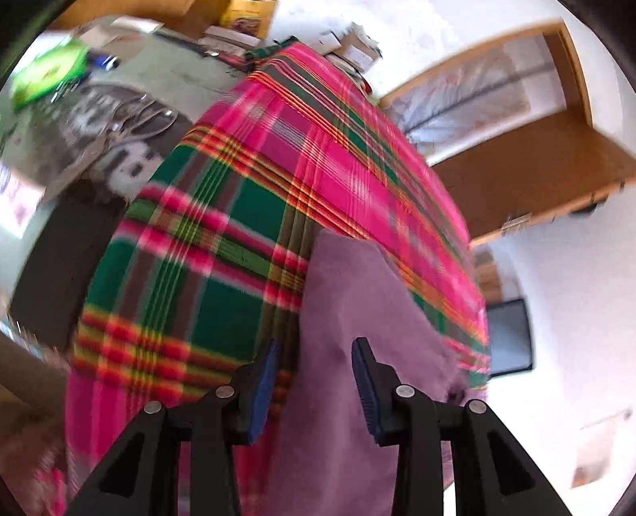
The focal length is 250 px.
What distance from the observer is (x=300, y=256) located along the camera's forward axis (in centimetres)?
16.7

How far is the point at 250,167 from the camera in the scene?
0.532 feet

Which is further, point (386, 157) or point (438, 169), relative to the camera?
point (438, 169)

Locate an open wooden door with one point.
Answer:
(532,174)

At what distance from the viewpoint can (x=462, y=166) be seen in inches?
59.34

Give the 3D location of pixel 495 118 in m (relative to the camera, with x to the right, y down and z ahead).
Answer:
(1.329, -1.103, 1.298)

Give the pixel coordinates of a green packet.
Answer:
(49,73)

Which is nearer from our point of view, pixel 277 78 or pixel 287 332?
pixel 287 332

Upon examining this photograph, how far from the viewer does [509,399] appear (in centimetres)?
89.8

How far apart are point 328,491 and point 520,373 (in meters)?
1.452

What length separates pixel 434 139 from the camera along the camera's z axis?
1612 mm

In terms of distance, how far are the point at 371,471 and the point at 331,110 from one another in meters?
0.386

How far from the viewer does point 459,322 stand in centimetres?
37.7

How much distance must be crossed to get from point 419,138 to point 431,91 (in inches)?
16.79

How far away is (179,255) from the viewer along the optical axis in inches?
4.38

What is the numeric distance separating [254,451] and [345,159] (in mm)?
274

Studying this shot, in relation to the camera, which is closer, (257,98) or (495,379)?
(257,98)

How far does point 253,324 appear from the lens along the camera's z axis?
128 mm

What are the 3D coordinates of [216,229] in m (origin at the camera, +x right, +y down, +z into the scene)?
(-0.057, -0.017, 0.131)
